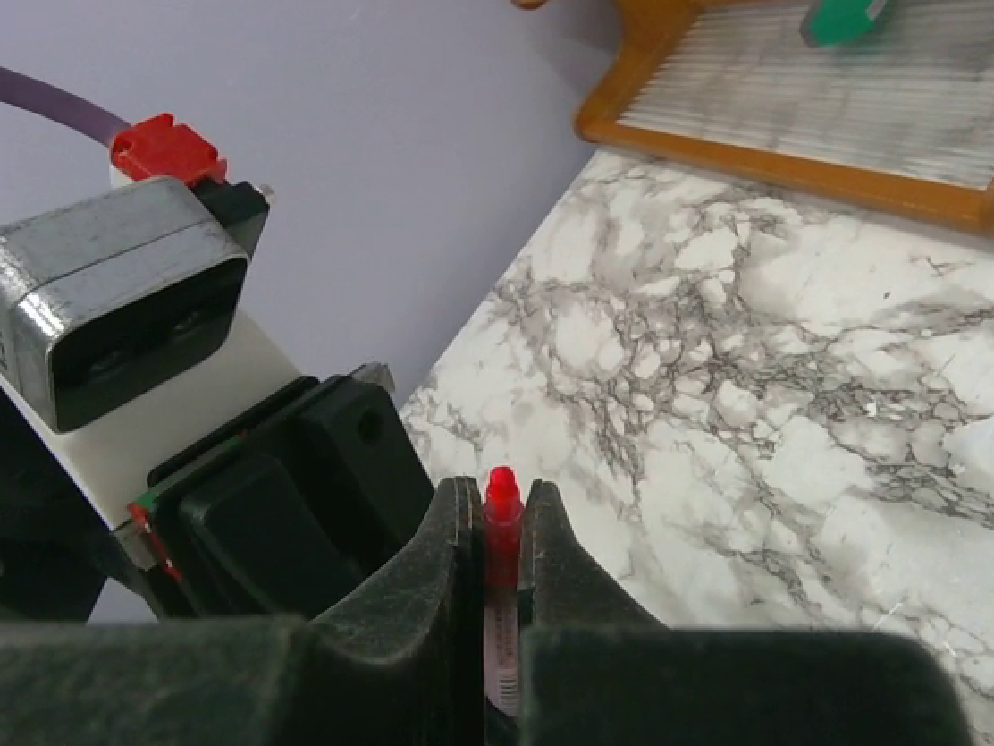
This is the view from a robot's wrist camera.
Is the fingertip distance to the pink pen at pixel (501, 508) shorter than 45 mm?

yes

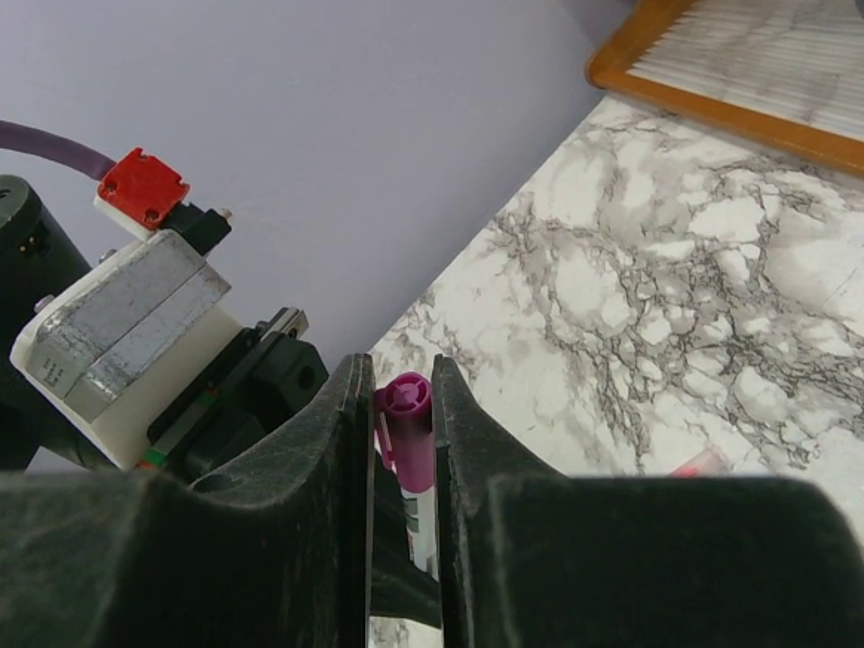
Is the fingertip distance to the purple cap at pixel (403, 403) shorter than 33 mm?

yes

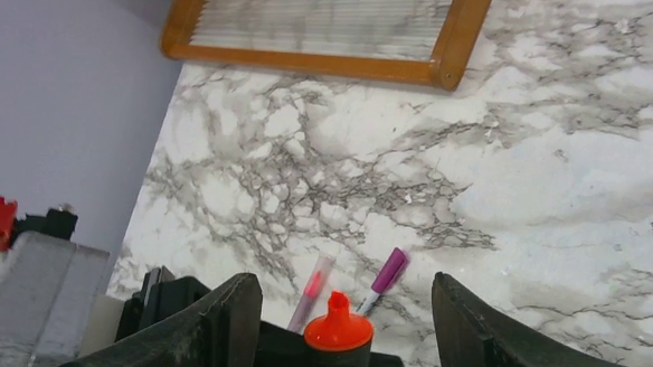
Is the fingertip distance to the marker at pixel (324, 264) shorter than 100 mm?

no

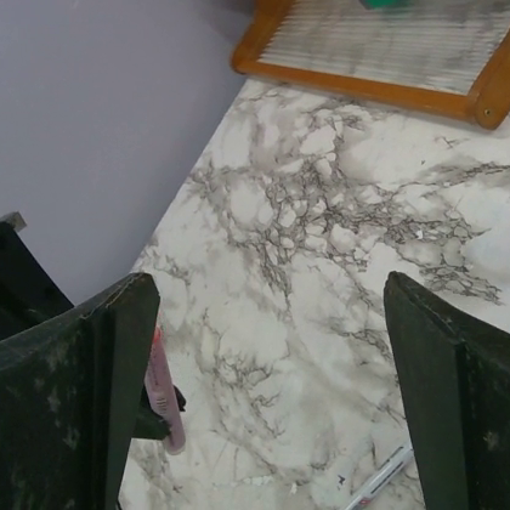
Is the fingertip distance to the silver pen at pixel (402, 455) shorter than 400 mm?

yes

